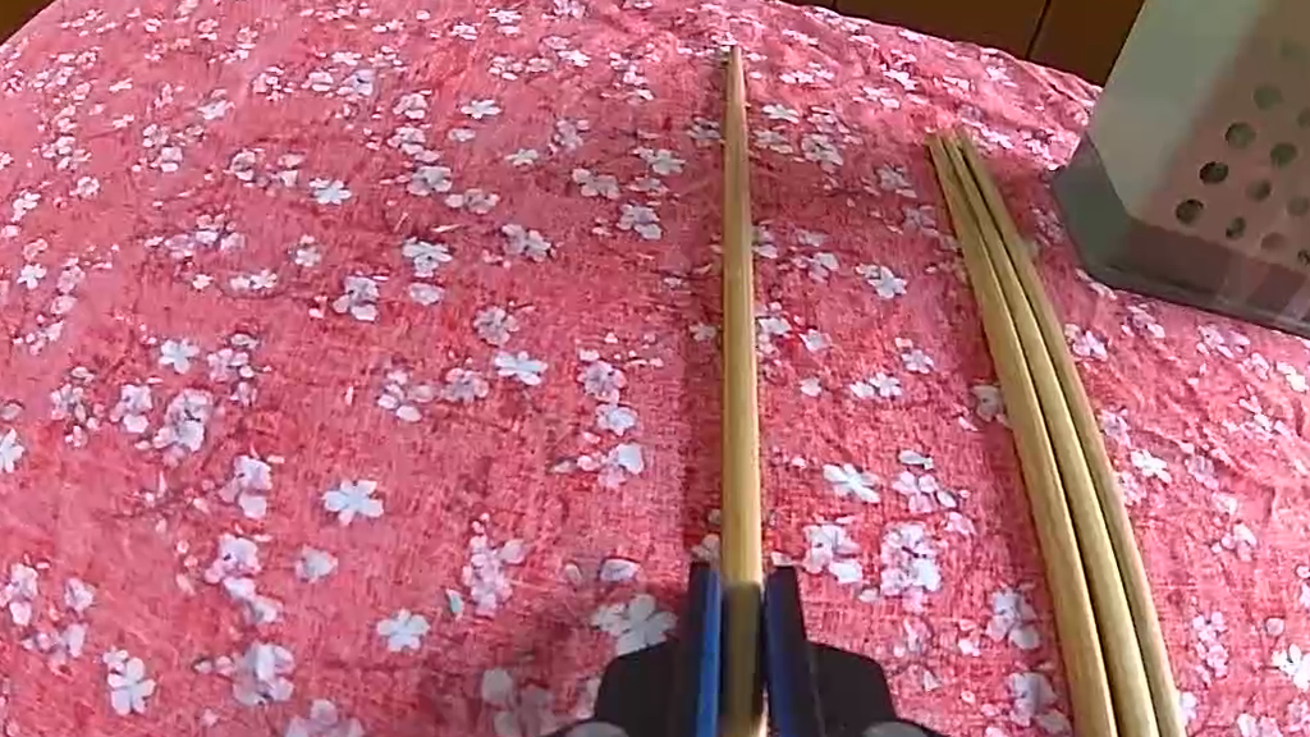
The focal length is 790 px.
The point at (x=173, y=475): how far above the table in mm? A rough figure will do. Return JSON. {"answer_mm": 0}
